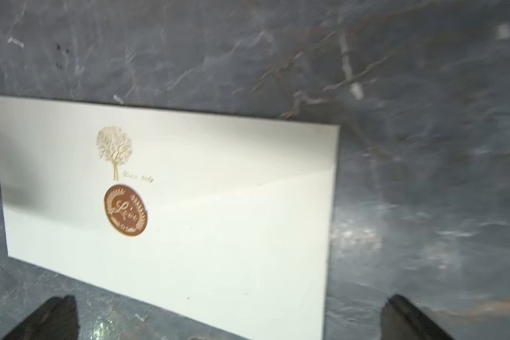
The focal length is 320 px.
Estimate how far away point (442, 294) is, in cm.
13.1
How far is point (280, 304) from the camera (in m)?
0.160
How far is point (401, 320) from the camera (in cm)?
8.6
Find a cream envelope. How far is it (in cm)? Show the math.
Pixel: (222, 255)
Endpoints: (148, 302), (165, 110)
Apparent size = √((165 − 148)² + (302 − 110)²) = 193 px
Physical size ≈ 11.0 cm
Depth = focal length × physical size ÷ apparent size = 320 × 11.0 ÷ 193 = 18.2 cm
